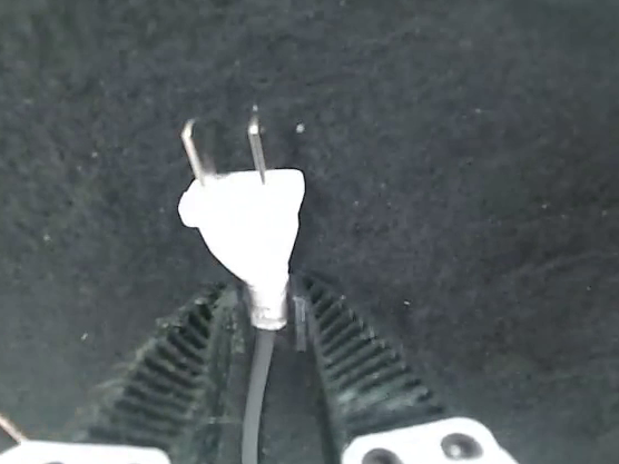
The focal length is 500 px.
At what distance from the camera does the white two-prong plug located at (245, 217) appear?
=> 10.4 centimetres
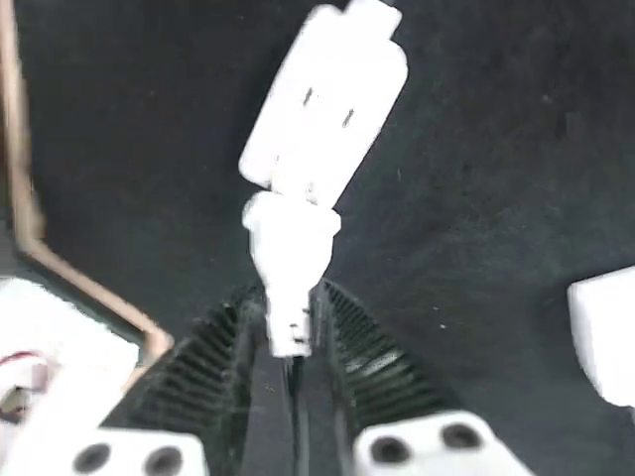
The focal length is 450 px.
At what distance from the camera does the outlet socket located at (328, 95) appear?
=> 12.5 centimetres
